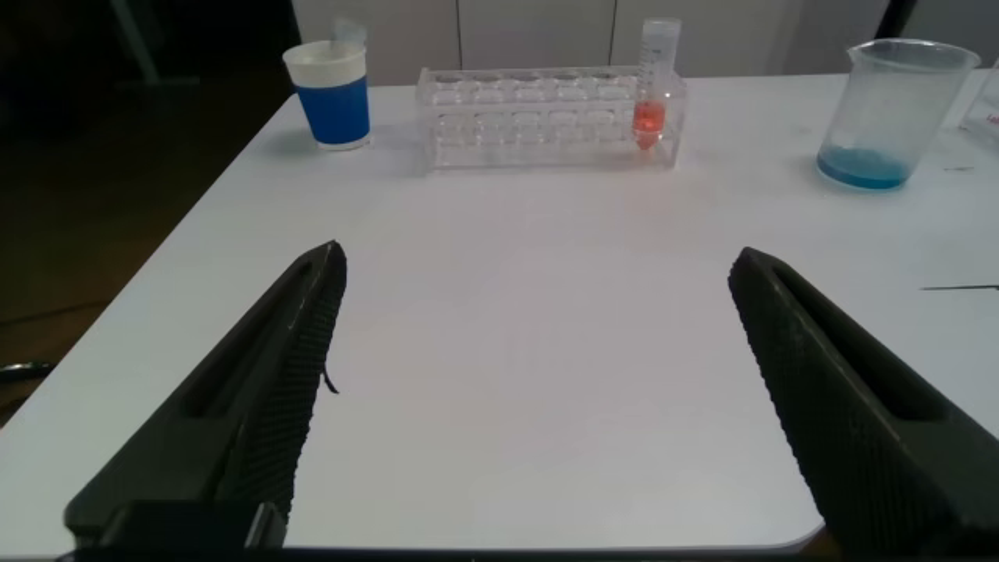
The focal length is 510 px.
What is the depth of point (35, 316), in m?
1.497
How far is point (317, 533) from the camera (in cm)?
22.6
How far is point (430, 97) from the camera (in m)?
0.445
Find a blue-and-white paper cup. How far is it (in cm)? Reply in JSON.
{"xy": [328, 69], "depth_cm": 46.1}
